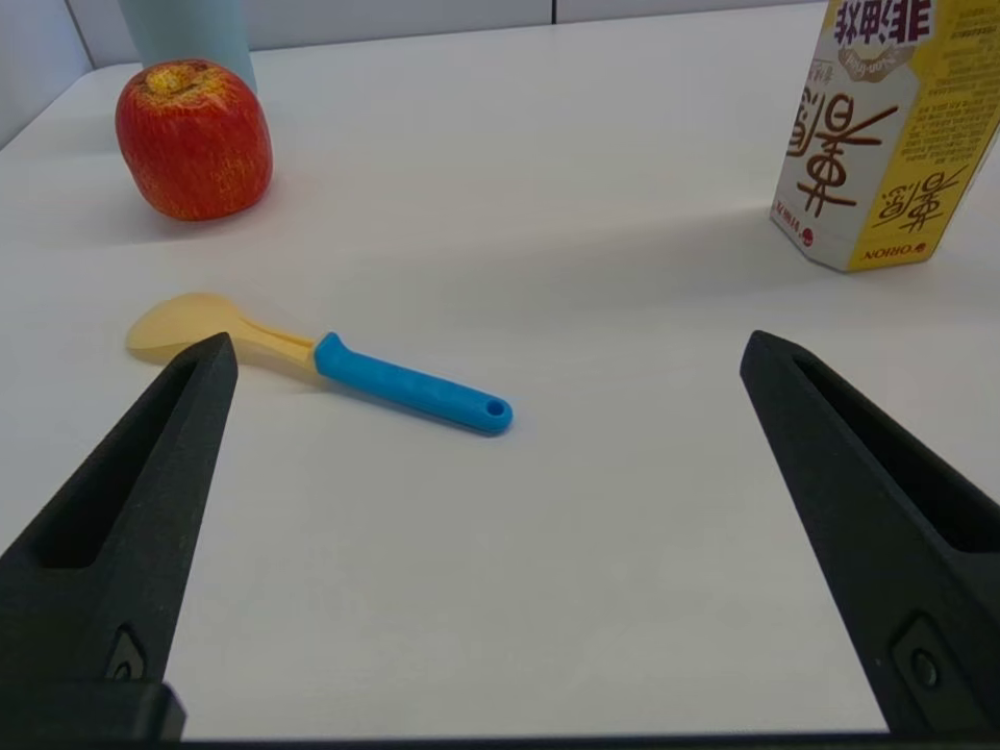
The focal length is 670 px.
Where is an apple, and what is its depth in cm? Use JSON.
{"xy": [190, 121], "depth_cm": 32.7}
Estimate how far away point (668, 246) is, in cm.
31.5
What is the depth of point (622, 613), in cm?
18.6
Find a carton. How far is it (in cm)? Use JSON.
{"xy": [921, 60], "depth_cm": 23.1}
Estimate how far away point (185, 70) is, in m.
0.34
